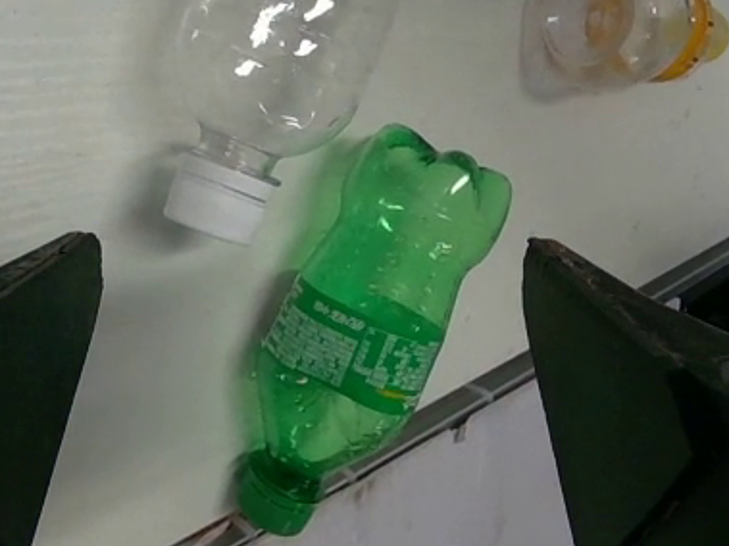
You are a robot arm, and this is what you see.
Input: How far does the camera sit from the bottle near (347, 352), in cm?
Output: 26.3
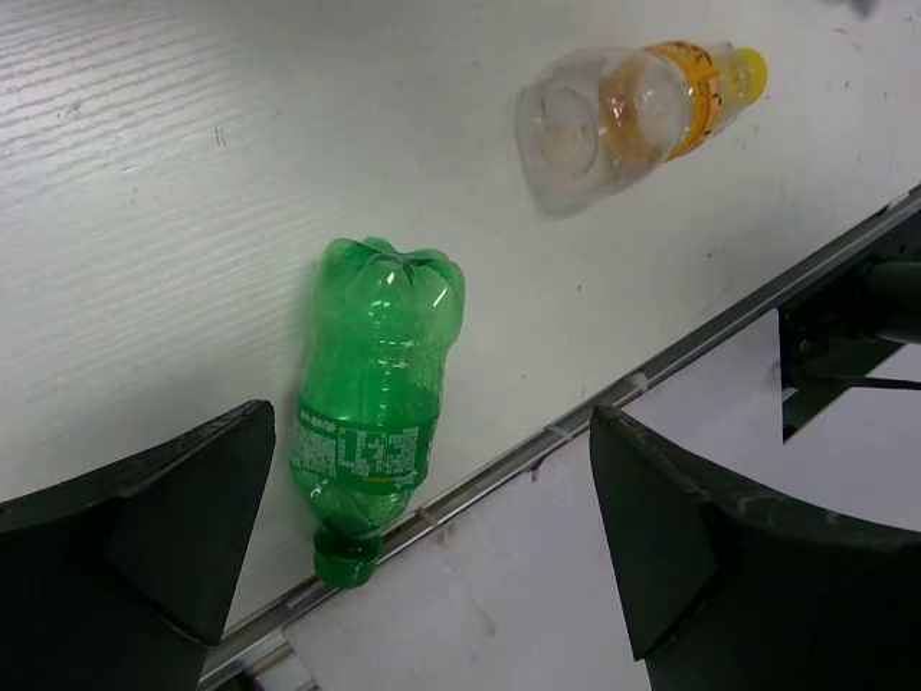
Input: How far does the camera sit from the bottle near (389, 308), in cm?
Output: 21.1
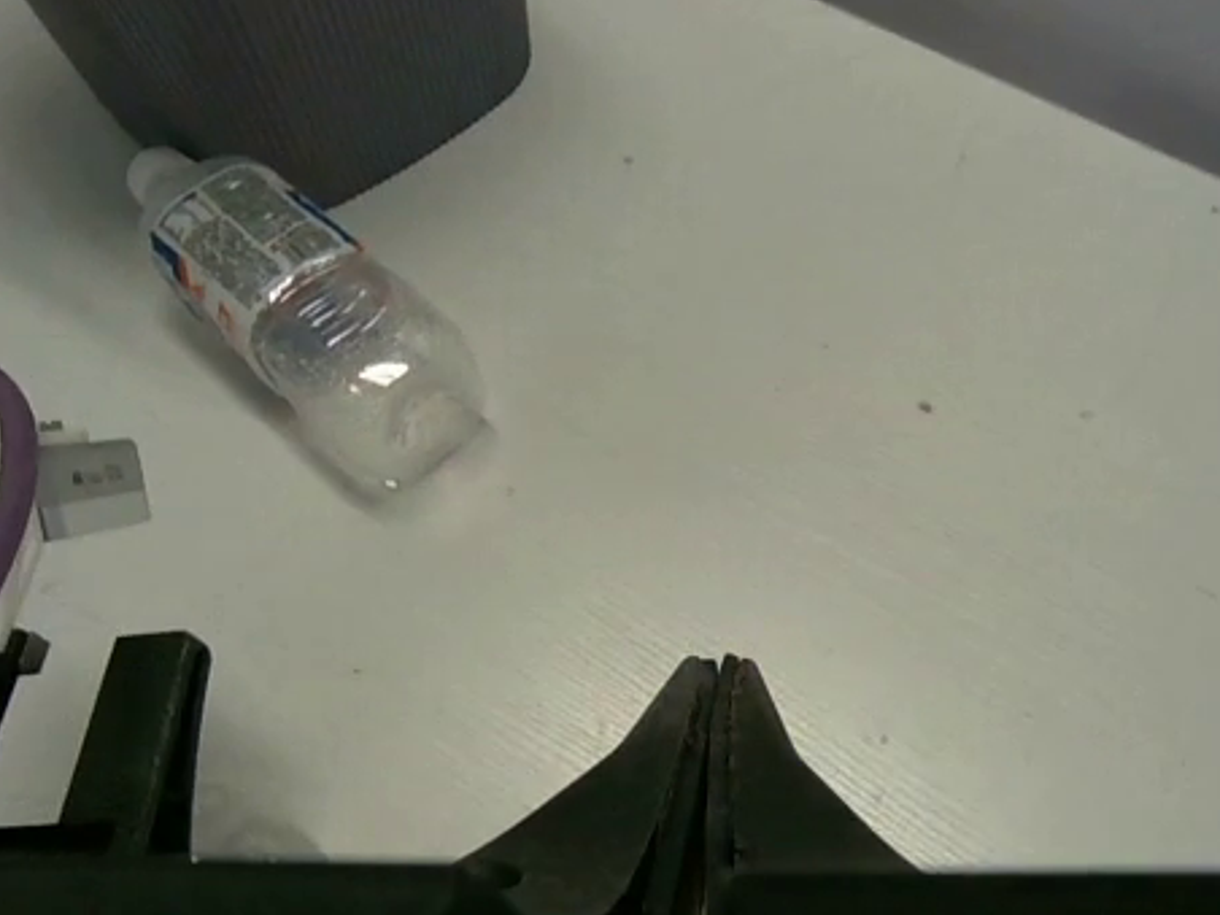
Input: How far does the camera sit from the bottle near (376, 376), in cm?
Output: 41.7
